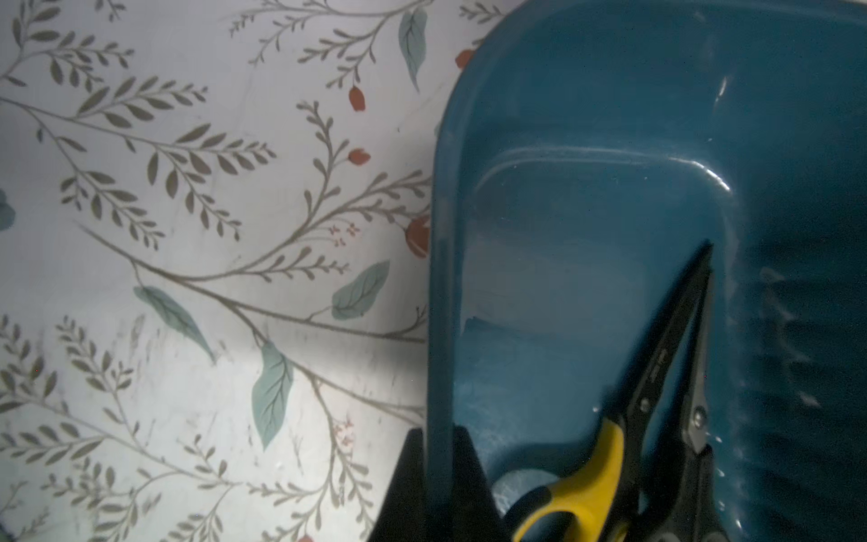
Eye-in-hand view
1. To point the jaws dead-on at the yellow-and-black scissors, how much should they move horizontally and vertically in the end effector's frame? Reply in plain English.
Needs 6.7cm right and 4.4cm down to point at the yellow-and-black scissors.
2. what's the forward distance to the yellow-and-black scissors from the fingertips along the gripper's pointing direction
Reply in plain English.
About 1.0cm.
